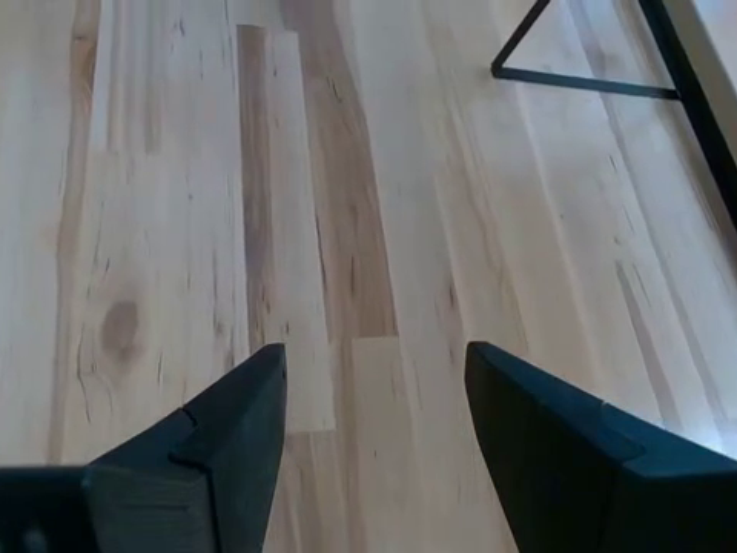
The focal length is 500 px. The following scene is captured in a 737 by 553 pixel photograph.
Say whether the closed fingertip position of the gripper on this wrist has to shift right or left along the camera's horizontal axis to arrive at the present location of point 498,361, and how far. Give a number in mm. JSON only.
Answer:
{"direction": "right", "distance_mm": 21}

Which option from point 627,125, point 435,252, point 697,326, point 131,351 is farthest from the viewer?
point 627,125

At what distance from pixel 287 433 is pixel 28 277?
15.5 centimetres

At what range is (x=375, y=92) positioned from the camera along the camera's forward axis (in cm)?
36.1

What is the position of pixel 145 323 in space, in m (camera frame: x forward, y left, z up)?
(0.251, 0.117, -0.024)

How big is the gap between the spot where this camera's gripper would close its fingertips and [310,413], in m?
0.17

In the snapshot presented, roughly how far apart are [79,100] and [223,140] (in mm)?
87

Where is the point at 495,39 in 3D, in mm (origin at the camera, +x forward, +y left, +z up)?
(426, -106, 201)

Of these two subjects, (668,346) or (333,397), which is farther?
(668,346)

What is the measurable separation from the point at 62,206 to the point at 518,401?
10.46 inches

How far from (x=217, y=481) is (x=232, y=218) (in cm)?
24.5

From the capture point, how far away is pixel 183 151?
294 millimetres

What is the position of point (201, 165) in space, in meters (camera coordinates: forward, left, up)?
(0.295, 0.101, 0.067)

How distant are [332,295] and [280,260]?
37 millimetres

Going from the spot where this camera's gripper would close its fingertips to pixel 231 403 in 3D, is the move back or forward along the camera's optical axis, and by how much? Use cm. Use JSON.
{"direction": "back", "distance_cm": 3.5}

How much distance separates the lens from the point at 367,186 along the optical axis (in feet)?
1.08

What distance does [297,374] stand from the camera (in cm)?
26.8

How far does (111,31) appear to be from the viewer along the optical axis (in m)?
0.31

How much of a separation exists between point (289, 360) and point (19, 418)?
13.0cm

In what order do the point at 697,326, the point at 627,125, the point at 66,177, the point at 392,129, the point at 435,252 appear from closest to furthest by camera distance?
the point at 66,177, the point at 435,252, the point at 392,129, the point at 697,326, the point at 627,125

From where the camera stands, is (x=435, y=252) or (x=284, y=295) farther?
(x=435, y=252)

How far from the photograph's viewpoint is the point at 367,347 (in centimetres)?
28.7

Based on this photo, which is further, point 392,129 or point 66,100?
point 392,129

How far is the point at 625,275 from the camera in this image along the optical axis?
1.230ft

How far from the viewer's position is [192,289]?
0.873ft

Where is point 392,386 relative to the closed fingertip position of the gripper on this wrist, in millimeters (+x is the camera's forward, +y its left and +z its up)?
(174, -10, -44)

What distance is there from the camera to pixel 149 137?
0.29 m
